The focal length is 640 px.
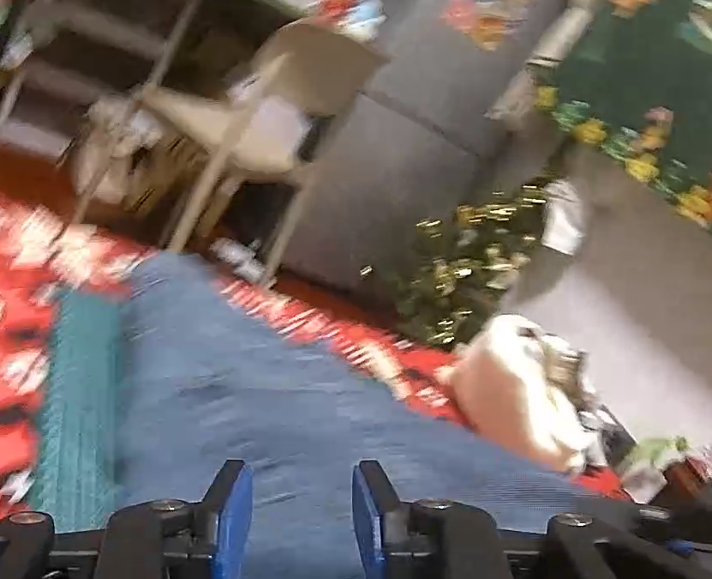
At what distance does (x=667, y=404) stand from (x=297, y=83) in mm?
1080

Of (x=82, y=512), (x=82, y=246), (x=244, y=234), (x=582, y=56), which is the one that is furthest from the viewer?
(x=244, y=234)

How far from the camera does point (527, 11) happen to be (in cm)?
177.1

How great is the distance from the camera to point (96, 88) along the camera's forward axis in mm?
1837

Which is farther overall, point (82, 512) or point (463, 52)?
point (463, 52)

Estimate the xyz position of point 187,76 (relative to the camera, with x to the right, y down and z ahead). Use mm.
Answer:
(-534, -693, 1932)

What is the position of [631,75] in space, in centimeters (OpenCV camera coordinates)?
(70.9, -55.1, 146.6)

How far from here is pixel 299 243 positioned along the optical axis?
1.964 meters

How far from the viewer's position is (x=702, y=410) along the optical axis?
4.116ft

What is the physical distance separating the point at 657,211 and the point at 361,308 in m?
0.975

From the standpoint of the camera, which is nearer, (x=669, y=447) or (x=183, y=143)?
(x=669, y=447)

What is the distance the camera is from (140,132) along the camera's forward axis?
1774mm

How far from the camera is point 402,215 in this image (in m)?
2.028

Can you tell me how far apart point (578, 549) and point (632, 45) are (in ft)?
5.560

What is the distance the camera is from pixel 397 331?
1.941 m

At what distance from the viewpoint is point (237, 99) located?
68.47 inches

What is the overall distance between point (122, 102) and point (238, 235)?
0.568 metres
